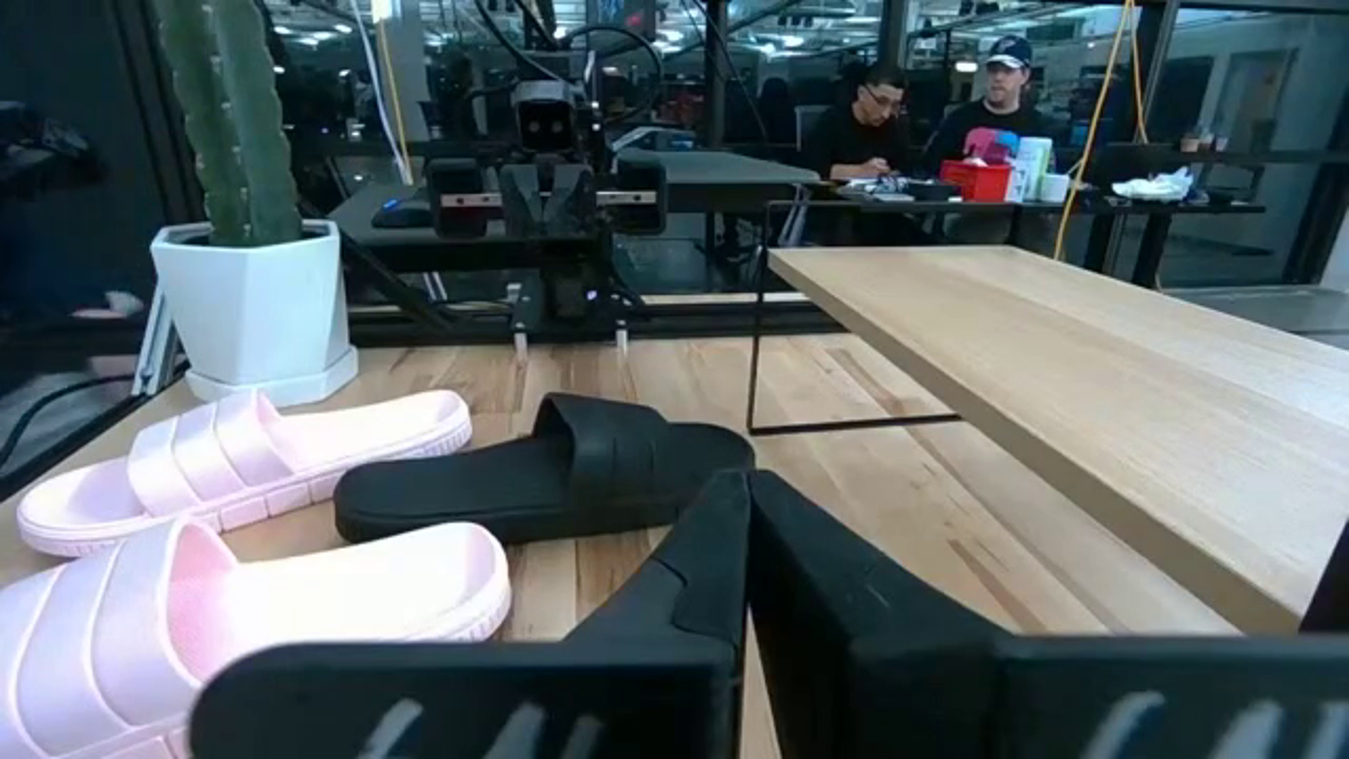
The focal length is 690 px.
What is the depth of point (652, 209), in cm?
59.1
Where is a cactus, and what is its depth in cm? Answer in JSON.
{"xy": [213, 39], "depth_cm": 49.6}
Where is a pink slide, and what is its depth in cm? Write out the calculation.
Pixel: (232, 462)
Edges: (222, 401), (260, 520)
Apparent span = √((260 - 222)² + (520 - 401)²) = 125 px
Real span ≈ 7.7 cm
Distance from the camera = focal length × real span / apparent span = 690 × 7.7 / 125 = 42.5 cm
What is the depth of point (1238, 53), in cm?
401.0
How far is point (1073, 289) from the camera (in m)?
0.41
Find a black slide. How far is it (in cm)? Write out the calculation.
Pixel: (612, 466)
Edges: (336, 490), (747, 444)
Apparent span = √((747 - 336)² + (490 - 444)²) = 414 px
Real span ≈ 25.1 cm
Distance from the camera = focal length × real span / apparent span = 690 × 25.1 / 414 = 41.8 cm
